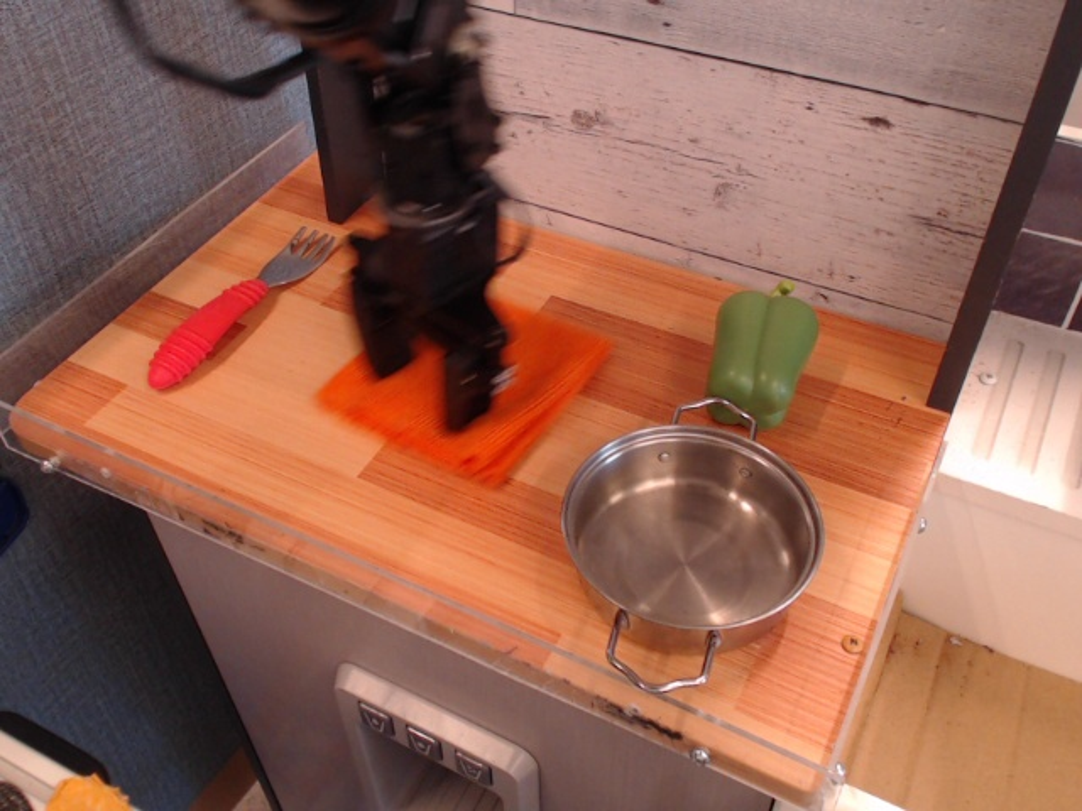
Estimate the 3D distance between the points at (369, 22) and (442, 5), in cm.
5.0
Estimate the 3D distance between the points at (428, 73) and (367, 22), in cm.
5.0
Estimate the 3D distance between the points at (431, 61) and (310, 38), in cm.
5.6
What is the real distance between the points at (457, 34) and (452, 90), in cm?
2.1
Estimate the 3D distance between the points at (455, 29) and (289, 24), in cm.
7.2
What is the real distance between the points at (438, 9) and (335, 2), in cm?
5.9
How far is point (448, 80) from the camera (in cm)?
37.0
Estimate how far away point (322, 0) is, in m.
0.293
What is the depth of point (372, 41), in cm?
32.1
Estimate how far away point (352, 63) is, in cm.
35.8
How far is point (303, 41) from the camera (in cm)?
30.4
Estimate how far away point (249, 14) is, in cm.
32.2
